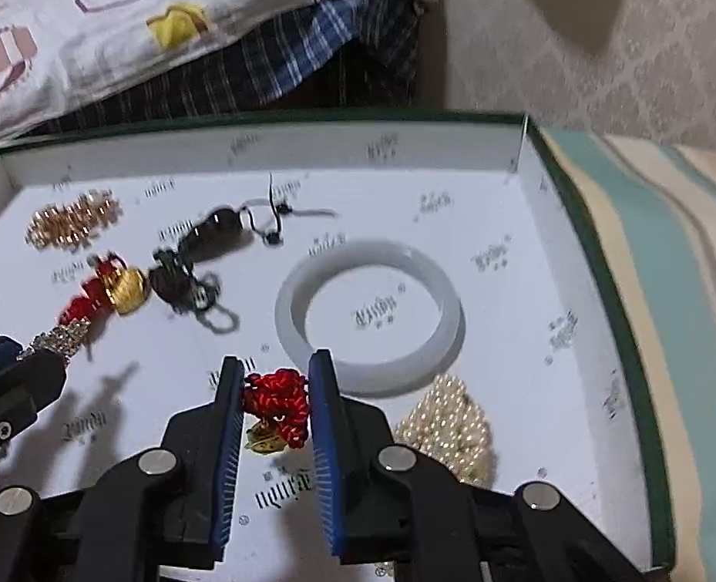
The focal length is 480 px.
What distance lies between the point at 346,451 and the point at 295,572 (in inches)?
2.50

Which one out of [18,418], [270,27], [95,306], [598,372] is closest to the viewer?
[18,418]

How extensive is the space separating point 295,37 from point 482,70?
0.345 meters

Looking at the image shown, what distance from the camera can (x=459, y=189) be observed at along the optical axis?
0.230 metres

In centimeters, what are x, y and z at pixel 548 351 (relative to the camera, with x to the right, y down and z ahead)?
(7.2, 2.3, 16.7)

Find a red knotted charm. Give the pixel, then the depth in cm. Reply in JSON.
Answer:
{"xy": [281, 402], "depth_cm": 11.4}

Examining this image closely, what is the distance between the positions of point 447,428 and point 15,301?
0.200 m

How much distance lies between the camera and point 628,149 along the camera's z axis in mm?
302

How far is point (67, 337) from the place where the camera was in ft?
0.523

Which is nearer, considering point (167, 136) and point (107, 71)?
point (167, 136)

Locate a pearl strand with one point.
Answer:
(451, 425)

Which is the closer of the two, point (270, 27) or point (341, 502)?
point (341, 502)

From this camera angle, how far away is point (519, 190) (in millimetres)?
229

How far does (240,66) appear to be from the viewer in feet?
2.042

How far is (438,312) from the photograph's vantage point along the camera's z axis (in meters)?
0.180

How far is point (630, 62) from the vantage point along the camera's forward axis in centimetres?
54.7

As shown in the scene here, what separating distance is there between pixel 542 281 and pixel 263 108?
23.25 inches

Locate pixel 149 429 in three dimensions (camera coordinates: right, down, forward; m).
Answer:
(-0.070, 0.049, 0.147)

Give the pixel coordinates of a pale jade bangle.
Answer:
[370,317]

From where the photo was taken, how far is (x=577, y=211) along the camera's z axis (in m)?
0.173
